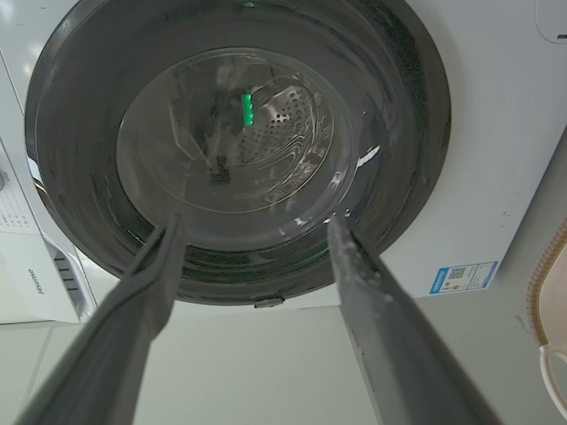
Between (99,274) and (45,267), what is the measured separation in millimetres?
83

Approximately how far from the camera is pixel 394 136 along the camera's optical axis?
452 millimetres

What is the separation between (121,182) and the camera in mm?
450

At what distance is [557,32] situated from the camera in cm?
45.9

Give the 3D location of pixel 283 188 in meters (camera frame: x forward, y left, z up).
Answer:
(0.547, 0.002, 0.036)

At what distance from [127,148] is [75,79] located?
103 mm

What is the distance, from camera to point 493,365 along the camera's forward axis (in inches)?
30.17

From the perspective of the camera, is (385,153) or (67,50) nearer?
(67,50)

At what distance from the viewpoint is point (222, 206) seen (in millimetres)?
542

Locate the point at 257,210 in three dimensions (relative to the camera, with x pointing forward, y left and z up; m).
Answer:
(0.557, 0.041, 0.004)

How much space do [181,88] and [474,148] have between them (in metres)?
0.403

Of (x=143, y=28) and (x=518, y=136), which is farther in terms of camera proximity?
(x=518, y=136)

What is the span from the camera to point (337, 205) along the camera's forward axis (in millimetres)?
530

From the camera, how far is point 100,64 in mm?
333

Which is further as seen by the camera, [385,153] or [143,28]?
[385,153]

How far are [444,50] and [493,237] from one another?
0.346 meters

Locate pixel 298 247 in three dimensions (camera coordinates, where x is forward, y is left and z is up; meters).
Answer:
(0.565, -0.020, -0.053)

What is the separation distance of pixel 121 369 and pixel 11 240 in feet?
1.860

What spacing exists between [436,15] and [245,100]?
236 mm

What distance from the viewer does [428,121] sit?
0.436 m

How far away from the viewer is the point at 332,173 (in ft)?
1.713
